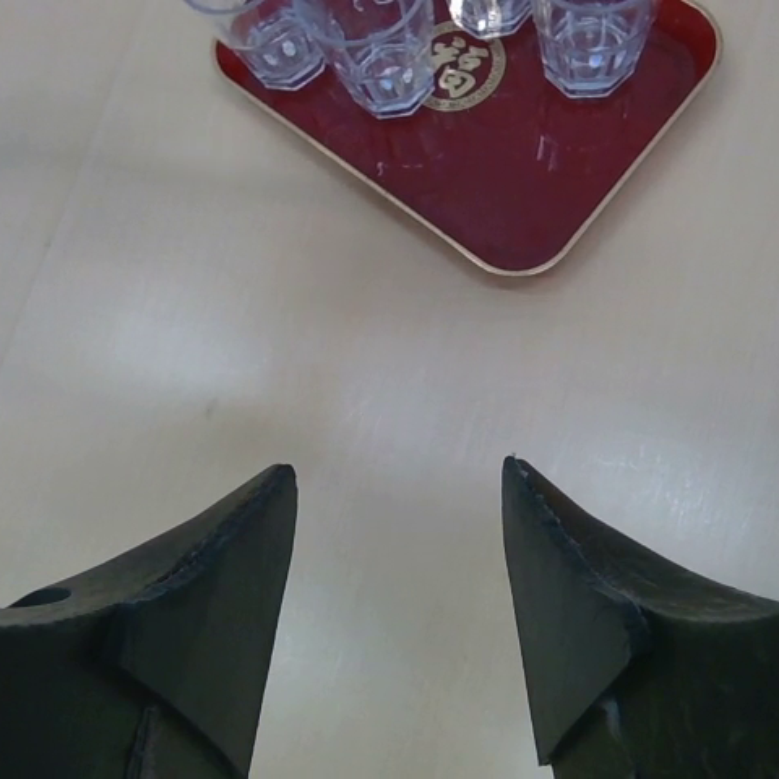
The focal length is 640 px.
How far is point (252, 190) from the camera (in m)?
0.358
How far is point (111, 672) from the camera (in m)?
0.060
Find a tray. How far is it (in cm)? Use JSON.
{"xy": [505, 166], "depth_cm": 32.8}
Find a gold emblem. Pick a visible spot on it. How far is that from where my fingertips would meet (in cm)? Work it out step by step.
Where the fingertips would meet: pixel (397, 477), depth ≈ 14.9 cm
Gold emblem: pixel (469, 65), depth ≈ 34.3 cm
Ahead = object depth − fingertip depth = 34.3 − 14.9 = 19.4 cm
Right of the fingertips ≈ 3.2 cm
Down from the fingertips ≈ -19.6 cm
Straight-line distance = √(ahead² + right² + down²) = √(19.4² + 3.2² + (-19.6)²) = 27.8 cm
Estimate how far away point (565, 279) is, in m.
0.315
